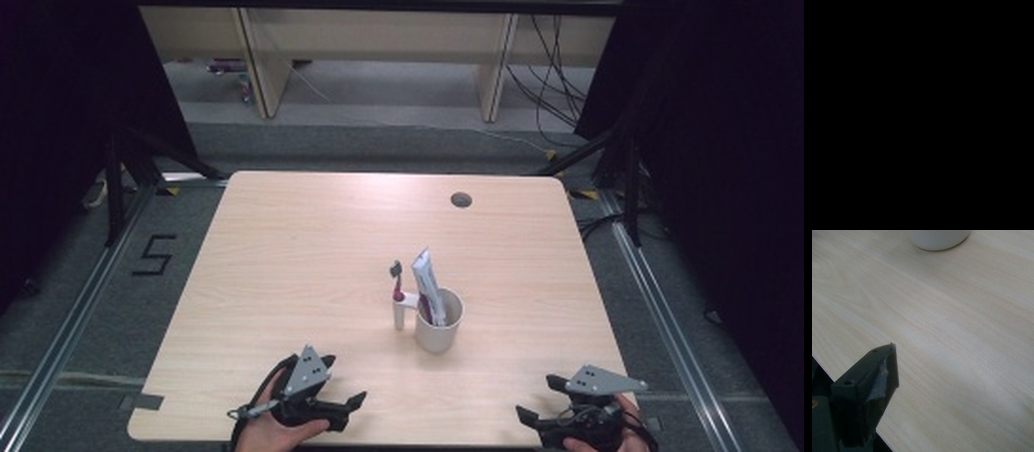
> The point at (1000, 378) from the point at (951, 312), distance? (Unit: cm) Use a full sentence.
As the crow flies, the point at (1000, 378) to the point at (951, 312) is 7.0cm.
> Would you say the point at (951, 312) or the point at (1005, 419) is farther from the camera? Use a full sentence.
Between the point at (1005, 419) and the point at (951, 312), the one that lies farther from the camera is the point at (951, 312).
> Is the point at (1030, 246) nearer the camera than the point at (1003, 434), or is it the reverse? Use a full sentence.
Out of the point at (1030, 246) and the point at (1003, 434), closest to the camera is the point at (1003, 434).
> Which of the point at (994, 422) or the point at (948, 376) is the shorter distance from the camera? Use a full sentence.
In this photo, of the point at (994, 422) and the point at (948, 376), the one closer to the camera is the point at (994, 422).
> distance from camera to the point at (1000, 378)? (Unit: cm) Use a full sentence.
Seen from the camera, the point at (1000, 378) lies at a depth of 13.0cm.
